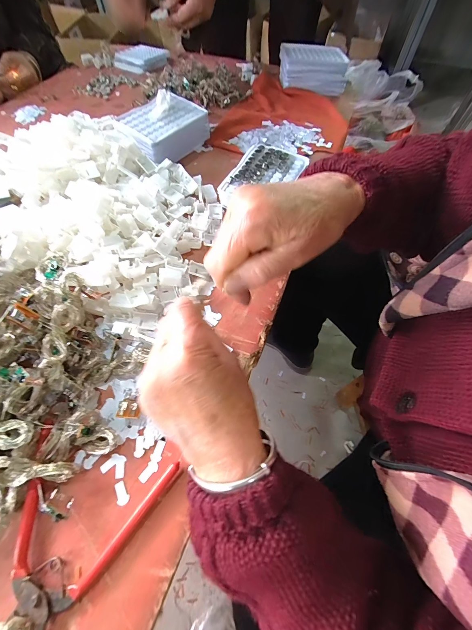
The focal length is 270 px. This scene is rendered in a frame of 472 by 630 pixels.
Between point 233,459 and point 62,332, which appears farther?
point 62,332

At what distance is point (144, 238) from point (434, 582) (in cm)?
39.4

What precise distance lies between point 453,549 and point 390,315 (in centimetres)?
17.2

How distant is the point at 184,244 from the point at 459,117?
5.779 feet

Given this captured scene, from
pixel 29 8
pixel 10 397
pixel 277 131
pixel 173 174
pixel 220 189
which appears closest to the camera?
pixel 10 397

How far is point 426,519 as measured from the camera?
18.7cm

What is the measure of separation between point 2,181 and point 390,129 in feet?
5.036

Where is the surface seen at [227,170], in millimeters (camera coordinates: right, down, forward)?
(-14, -246, 452)

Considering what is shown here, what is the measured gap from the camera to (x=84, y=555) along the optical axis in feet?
0.680

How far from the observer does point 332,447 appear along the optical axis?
2.385 feet

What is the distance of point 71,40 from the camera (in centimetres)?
143.0

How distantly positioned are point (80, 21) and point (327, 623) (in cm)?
266.2

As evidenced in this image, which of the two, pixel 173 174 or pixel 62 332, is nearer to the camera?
pixel 62 332

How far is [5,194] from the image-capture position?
1.235 feet

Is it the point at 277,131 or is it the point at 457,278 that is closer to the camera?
the point at 457,278

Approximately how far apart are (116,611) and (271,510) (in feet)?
0.485

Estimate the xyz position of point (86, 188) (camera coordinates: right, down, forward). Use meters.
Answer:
(-0.198, -0.167, 0.352)

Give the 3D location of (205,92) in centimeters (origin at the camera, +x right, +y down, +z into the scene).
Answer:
(-6.3, -45.8, 54.5)

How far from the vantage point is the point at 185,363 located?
15.7 cm

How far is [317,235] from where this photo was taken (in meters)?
0.181

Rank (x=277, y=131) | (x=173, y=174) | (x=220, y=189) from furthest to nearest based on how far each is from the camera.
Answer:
(x=277, y=131) → (x=173, y=174) → (x=220, y=189)

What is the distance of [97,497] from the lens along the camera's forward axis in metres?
0.224

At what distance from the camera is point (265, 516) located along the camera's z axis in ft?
0.513
